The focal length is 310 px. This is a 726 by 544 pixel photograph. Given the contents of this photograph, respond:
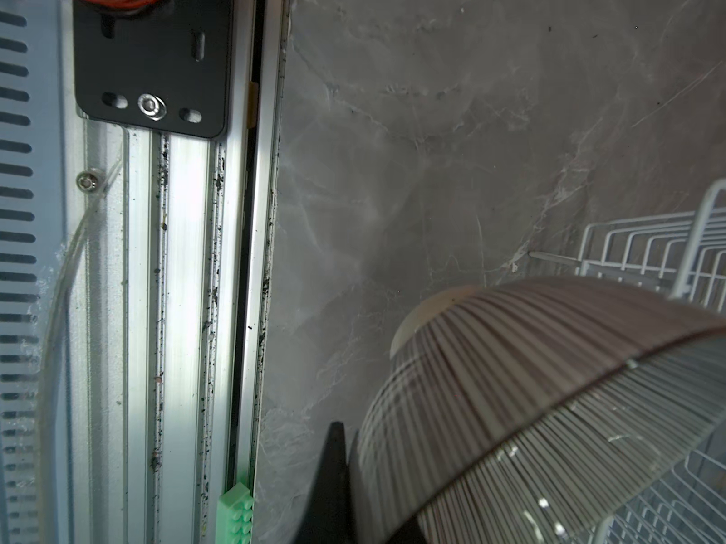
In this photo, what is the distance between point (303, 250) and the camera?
0.21 metres

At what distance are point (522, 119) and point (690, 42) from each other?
0.609 feet

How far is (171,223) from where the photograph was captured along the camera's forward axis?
0.607 feet

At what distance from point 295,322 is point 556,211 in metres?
0.23

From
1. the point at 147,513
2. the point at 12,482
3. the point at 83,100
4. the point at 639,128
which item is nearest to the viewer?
the point at 83,100

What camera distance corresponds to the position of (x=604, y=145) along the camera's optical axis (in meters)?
0.26

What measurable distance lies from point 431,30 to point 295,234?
0.516 ft

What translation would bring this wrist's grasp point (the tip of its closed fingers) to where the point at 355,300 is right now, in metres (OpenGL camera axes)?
(-0.005, 0.029, -0.129)

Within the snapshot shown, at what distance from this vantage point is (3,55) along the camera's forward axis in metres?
0.15

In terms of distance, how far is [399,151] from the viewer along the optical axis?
211 mm

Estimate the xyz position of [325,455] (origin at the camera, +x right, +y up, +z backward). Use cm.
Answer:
(-1.0, -4.4, -8.0)

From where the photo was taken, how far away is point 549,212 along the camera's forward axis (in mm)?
255

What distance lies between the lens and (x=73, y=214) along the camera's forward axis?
169mm

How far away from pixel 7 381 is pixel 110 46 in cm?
18.4

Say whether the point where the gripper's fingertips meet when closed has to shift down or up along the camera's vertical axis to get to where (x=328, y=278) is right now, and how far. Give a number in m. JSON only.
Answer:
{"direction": "up", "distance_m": 0.044}

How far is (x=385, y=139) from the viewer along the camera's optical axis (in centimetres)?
20.7

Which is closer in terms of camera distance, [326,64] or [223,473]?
[326,64]

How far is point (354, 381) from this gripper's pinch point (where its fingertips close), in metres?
0.14

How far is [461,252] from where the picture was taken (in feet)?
0.79

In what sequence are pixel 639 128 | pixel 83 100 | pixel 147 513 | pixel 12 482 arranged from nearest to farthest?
pixel 83 100 < pixel 12 482 < pixel 147 513 < pixel 639 128

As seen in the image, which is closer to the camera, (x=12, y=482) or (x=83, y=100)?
(x=83, y=100)

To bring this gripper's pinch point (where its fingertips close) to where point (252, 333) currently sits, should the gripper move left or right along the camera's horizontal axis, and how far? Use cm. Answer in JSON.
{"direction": "left", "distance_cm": 7.6}

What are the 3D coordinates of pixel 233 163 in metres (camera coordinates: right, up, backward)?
(-0.080, 0.063, -0.188)

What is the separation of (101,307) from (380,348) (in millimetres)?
180

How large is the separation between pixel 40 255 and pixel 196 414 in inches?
4.97

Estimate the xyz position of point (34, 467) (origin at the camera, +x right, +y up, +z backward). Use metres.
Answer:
(-0.198, -0.110, -0.189)

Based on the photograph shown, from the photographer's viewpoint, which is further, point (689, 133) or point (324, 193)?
point (689, 133)
